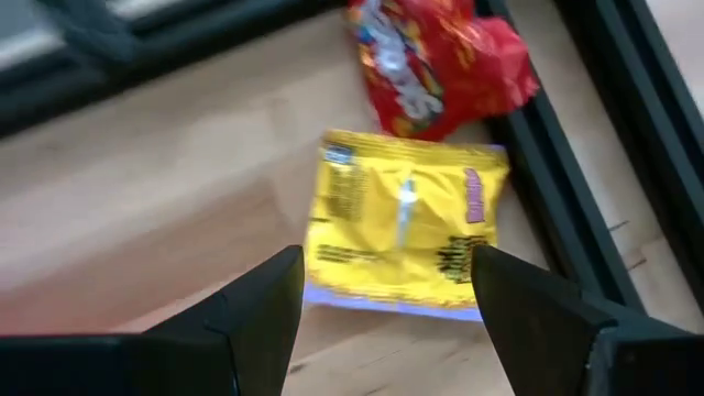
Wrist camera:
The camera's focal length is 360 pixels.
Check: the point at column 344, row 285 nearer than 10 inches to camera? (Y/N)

Y.

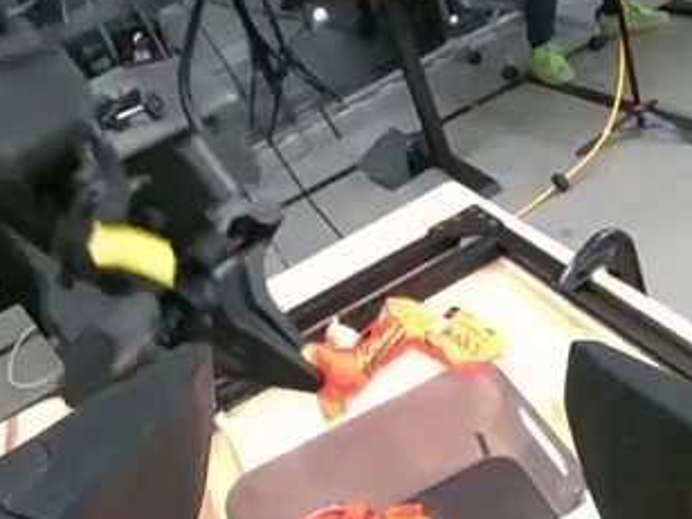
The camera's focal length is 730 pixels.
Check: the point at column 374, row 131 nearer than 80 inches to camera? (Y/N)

N.

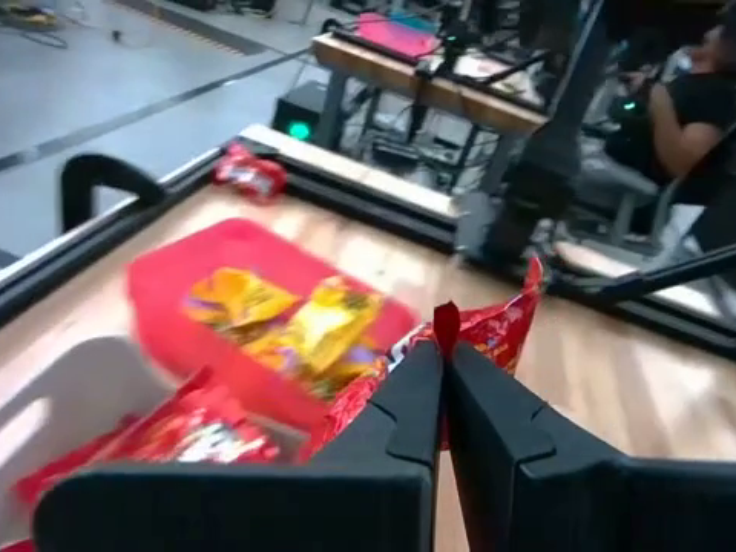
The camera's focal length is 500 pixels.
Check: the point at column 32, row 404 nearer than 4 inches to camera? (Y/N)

N.

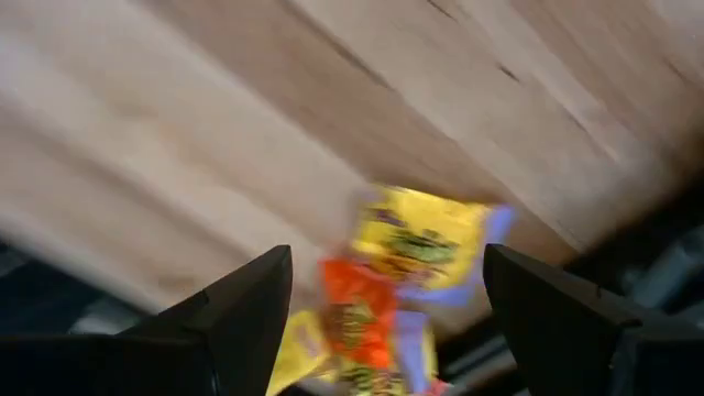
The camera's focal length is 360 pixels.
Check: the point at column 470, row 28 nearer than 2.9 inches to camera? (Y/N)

N.

